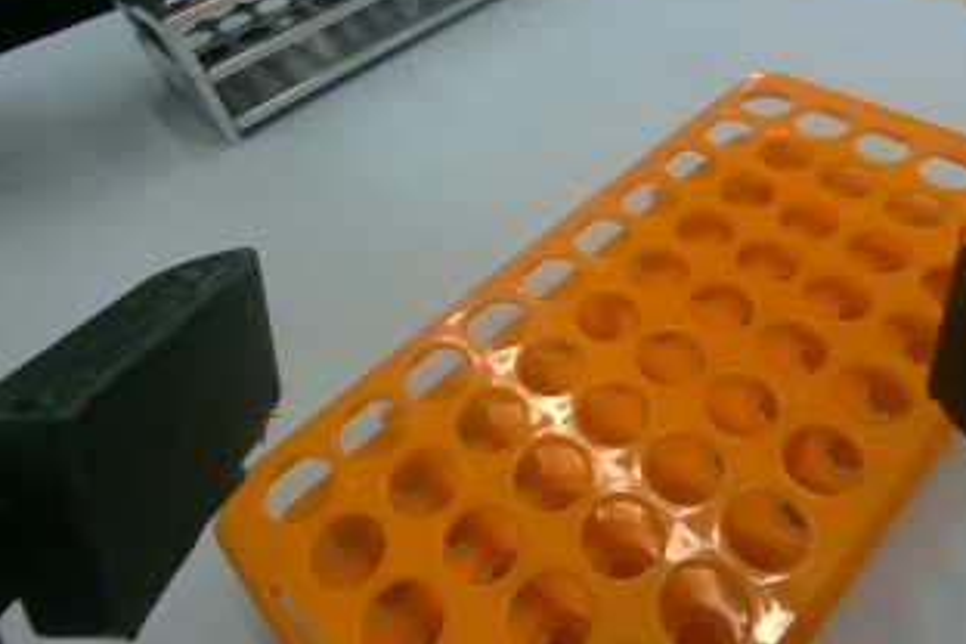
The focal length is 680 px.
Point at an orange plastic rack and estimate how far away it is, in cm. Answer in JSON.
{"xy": [614, 469], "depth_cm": 15.9}
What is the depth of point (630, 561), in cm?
15.0
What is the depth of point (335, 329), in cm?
26.7
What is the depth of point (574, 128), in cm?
33.6
